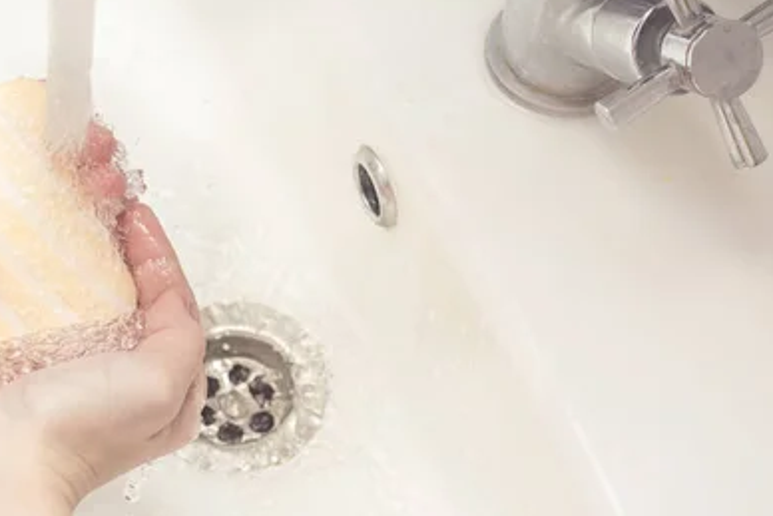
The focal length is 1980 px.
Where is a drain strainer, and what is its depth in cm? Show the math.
Pixel: (257, 389)
Edges: (248, 469), (265, 307)
Span in pixels = sqrt((265 - 248)^2 + (469 - 307)^2) = 163 px
Real span ≈ 6.8 cm
Depth = focal length * real span / span in pixels = 1980 * 6.8 / 163 = 82.6 cm
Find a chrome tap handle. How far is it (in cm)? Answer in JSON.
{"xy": [710, 52], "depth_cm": 64.6}
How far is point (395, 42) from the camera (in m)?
0.788
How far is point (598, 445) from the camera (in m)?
0.679
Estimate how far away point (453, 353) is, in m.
0.761
